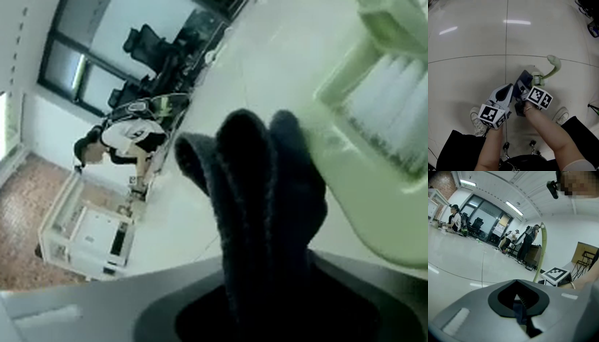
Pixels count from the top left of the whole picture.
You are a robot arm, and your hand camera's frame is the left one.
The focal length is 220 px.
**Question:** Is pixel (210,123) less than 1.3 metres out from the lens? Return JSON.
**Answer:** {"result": true}

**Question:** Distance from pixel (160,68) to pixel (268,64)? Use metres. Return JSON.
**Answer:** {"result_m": 2.728}

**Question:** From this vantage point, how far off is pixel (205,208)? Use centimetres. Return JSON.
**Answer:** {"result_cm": 49.3}

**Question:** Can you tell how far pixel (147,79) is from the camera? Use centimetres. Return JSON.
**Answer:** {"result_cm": 283.5}

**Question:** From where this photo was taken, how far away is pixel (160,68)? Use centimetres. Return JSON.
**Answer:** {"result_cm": 284.5}

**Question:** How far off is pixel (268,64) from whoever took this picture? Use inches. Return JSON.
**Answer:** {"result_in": 19.7}

